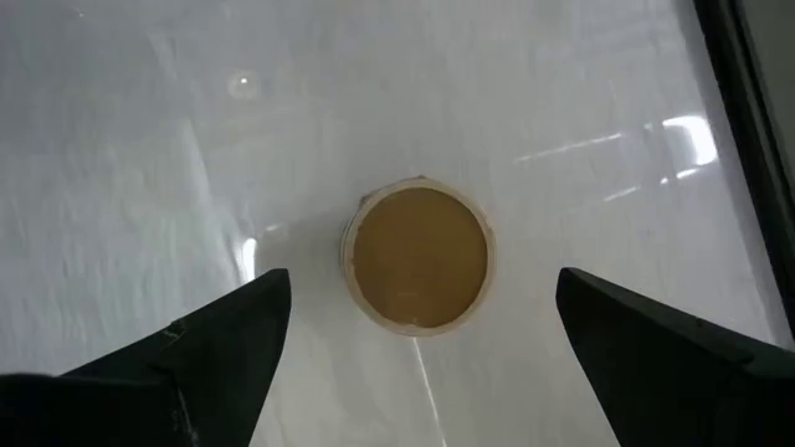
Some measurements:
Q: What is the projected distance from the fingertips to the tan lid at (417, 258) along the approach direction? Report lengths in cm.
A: 3.9cm
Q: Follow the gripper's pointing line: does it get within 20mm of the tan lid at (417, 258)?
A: yes
